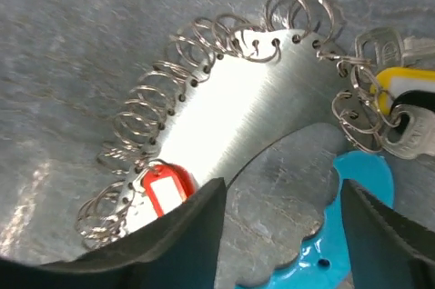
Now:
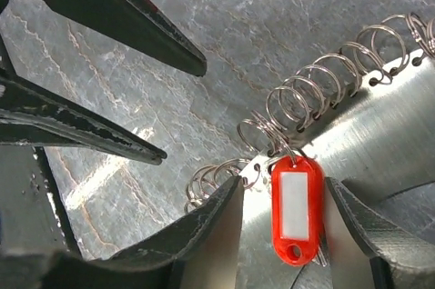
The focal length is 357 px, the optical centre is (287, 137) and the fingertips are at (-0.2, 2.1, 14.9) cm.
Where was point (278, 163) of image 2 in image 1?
[145, 176]
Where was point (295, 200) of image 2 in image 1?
[171, 201]
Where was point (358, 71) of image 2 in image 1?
[178, 78]
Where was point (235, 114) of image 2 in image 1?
[94, 146]
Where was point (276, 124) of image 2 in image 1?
[132, 144]
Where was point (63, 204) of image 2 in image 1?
out of view
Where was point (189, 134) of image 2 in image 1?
[60, 179]
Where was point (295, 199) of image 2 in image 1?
[171, 200]
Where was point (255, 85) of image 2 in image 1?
[100, 116]
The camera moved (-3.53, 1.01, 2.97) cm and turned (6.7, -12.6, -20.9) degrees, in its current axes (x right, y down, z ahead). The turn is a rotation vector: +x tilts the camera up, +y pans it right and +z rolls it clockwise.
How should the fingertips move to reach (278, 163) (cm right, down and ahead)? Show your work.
In image 1: (145, 176)
Lens distortion: small
Corrected for the turn = (145, 176) rotated by (-6.7, 12.6, 20.9) degrees = (216, 177)
Disparity in x = 216 − 278 = -62 px
Pixels from centre = 216 − 287 = -71 px
Depth = (focal length × move right − pixels from centre × move ahead) ÷ disparity = (357 × (-3.53) − (-71) × 2.97) ÷ (-62) = (-1260.21 − (-210.87)) ÷ (-62) = -1049.34 ÷ (-62) = 16.9 cm
Right of the camera = (x − centre x) × depth ÷ focal length = (278 − 287) × 16.9 ÷ 357 = -0.4 cm
Down from the camera = (y − centre y) × depth ÷ focal length = (163 − 137) × 16.9 ÷ 357 = 1.2 cm
From the fingertips = (right, down, depth) − fingertips = (-0.4, 1.2, 16.9) − (-0.2, 2.1, 14.9) = (-0.2, -0.9, 2.0) cm
Between the fingers? no
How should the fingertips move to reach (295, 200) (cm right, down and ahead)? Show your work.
In image 1: (171, 201)
Lens distortion: small
Corrected for the turn = (171, 201) rotated by (-6.7, 12.6, 20.9) degrees = (228, 209)
Disparity in x = 228 − 295 = -67 px
Pixels from centre = 228 − 287 = -59 px
Depth = (focal length × move right − pixels from centre × move ahead) ÷ disparity = (357 × (-3.53) − (-59) × 2.97) ÷ (-67) = (-1260.21 − (-175.23)) ÷ (-67) = -1084.98 ÷ (-67) = 16.2 cm
Right of the camera = (x − centre x) × depth ÷ focal length = (295 − 287) × 16.2 ÷ 357 = 0.4 cm
Down from the camera = (y − centre y) × depth ÷ focal length = (200 − 137) × 16.2 ÷ 357 = 2.9 cm
From the fingertips = (right, down, depth) − fingertips = (0.4, 2.9, 16.2) − (-0.2, 2.1, 14.9) = (0.6, 0.8, 1.3) cm
Between the fingers? maybe
